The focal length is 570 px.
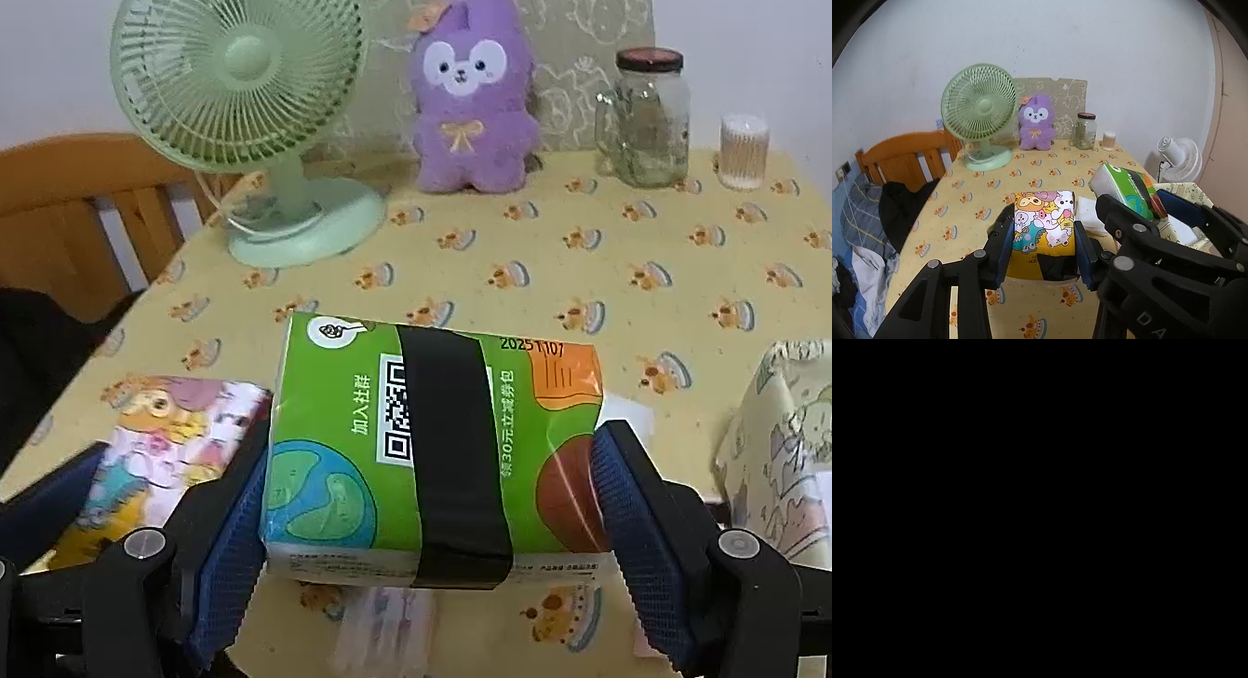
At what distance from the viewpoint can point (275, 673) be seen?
0.24 meters

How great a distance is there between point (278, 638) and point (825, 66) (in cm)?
79.1

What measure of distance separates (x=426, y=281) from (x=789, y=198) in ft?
1.30

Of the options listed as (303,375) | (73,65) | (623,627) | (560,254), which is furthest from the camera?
(73,65)

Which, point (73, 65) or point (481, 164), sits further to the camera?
point (73, 65)

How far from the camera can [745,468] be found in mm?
232

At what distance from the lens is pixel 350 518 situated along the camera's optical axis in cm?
9.7

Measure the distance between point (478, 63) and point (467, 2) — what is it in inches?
3.50

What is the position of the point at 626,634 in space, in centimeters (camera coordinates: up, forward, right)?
(-13.9, 22.8, 9.4)

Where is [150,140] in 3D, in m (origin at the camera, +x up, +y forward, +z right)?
(0.158, 0.417, -0.221)

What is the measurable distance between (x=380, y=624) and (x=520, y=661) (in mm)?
69

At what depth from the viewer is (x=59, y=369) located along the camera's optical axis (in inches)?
30.98

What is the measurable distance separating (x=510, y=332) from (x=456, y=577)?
0.32 metres

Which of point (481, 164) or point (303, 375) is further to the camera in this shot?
point (481, 164)

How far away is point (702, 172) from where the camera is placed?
57.2cm

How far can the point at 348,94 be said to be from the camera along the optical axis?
0.47m

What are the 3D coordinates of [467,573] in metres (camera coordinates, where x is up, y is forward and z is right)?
(-0.045, 0.103, 0.009)

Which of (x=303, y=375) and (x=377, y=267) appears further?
(x=377, y=267)

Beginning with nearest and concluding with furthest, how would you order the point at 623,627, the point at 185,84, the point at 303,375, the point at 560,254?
the point at 303,375
the point at 623,627
the point at 185,84
the point at 560,254

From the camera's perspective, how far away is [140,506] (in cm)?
13.1

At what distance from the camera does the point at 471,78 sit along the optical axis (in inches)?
21.46

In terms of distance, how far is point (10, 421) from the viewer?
0.70 m

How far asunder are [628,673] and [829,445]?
150 mm
